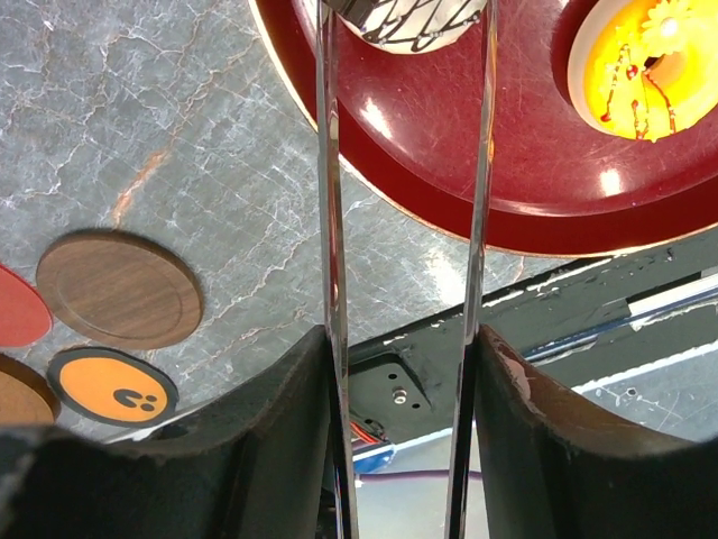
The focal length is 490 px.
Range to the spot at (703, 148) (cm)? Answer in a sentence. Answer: That's 23.2 centimeters.
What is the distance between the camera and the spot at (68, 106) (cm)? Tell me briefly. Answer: Depth: 23.2 centimeters.
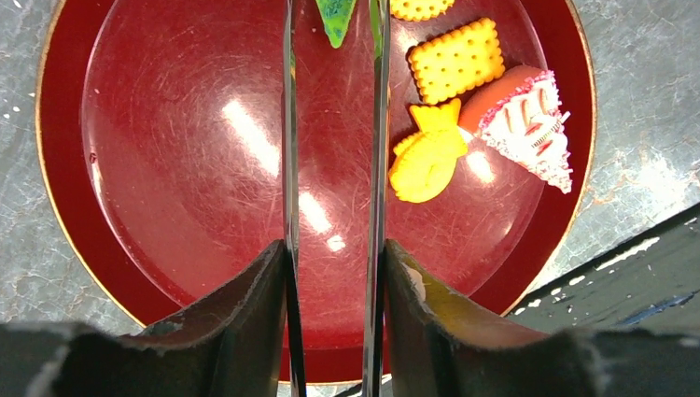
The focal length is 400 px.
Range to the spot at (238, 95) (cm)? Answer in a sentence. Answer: That's 22.4 centimeters.
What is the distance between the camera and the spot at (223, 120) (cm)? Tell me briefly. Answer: Depth: 22.9 centimeters.
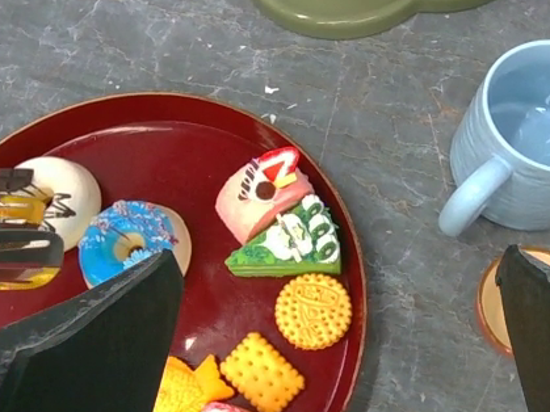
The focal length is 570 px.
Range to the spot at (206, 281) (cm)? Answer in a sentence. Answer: That's 38.2 centimeters.
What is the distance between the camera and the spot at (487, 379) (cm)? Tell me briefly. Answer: Depth: 34.0 centimeters.
